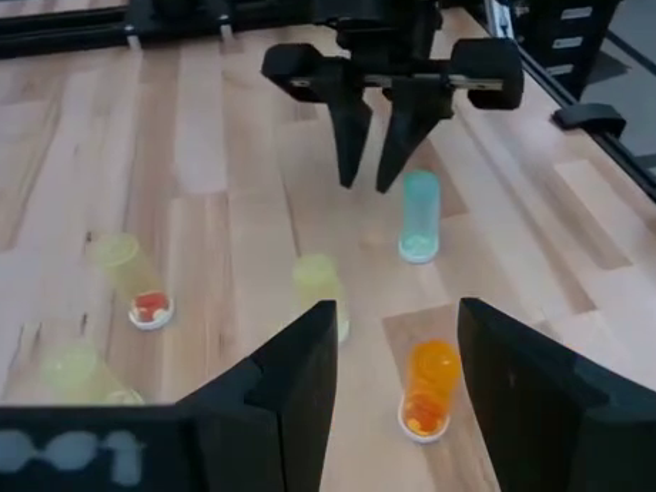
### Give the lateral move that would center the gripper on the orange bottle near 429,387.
1.9 cm to the right

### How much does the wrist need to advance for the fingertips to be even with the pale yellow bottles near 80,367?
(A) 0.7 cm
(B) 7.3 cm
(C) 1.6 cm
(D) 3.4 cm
B

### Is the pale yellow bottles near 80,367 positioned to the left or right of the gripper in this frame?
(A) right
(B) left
B

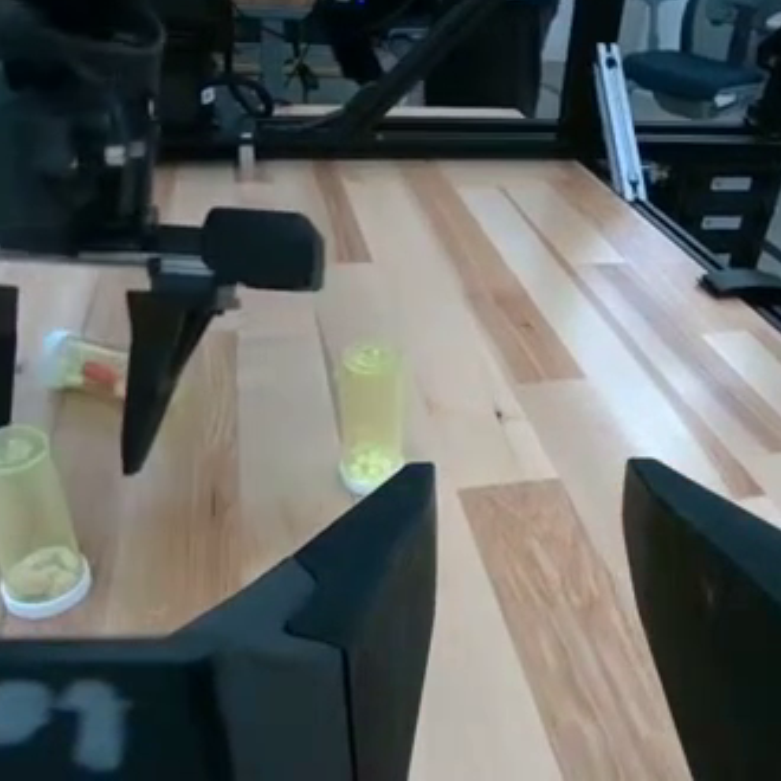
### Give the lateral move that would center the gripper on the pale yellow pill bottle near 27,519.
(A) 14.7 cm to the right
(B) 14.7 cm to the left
B

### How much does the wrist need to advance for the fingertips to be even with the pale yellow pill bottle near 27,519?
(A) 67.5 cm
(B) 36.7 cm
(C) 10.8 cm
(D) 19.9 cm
C

